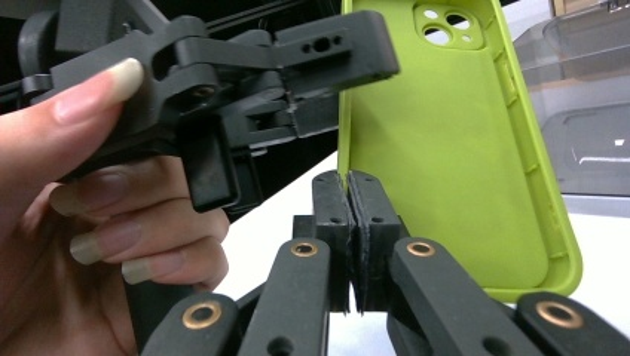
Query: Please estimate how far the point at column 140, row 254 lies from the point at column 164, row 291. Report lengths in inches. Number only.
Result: 0.7
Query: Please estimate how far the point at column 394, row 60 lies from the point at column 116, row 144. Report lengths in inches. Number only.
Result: 3.5
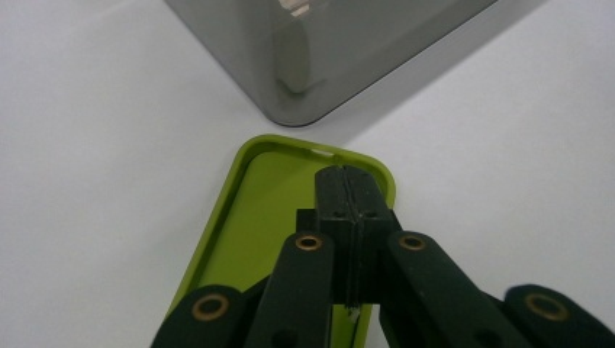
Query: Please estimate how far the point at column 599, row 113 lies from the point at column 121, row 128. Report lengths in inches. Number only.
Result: 10.2
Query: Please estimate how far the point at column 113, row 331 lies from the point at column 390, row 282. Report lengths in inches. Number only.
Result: 4.9
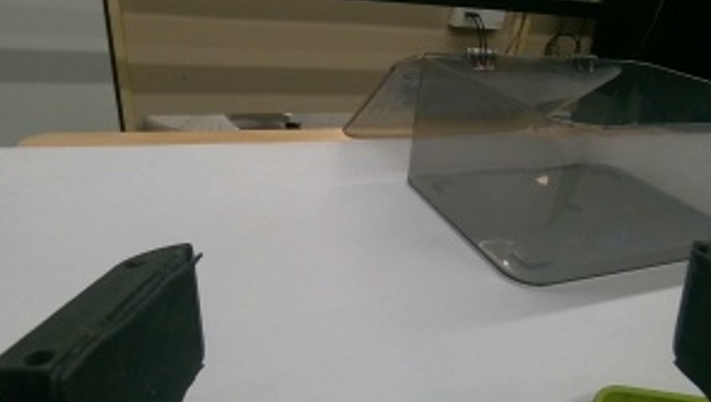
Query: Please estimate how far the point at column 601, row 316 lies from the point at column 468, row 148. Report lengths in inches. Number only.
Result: 4.9
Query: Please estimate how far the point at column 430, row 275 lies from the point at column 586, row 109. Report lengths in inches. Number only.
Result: 10.5
